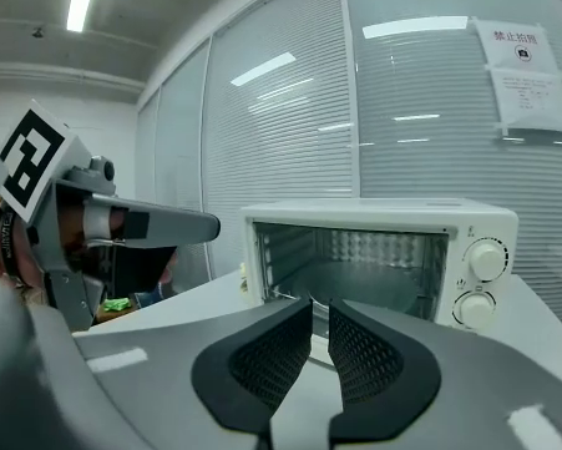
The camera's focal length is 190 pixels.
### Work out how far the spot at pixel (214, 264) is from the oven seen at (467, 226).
Approximately 142.3 cm.

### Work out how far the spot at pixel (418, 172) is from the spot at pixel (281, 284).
Approximately 55.4 cm.

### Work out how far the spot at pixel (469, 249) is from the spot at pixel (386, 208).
Approximately 10.6 cm.

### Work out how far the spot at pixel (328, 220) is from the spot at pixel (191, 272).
Approximately 170.6 cm.

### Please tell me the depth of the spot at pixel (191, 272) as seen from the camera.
Approximately 164.7 cm.

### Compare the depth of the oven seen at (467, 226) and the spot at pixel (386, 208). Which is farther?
The spot at pixel (386, 208).

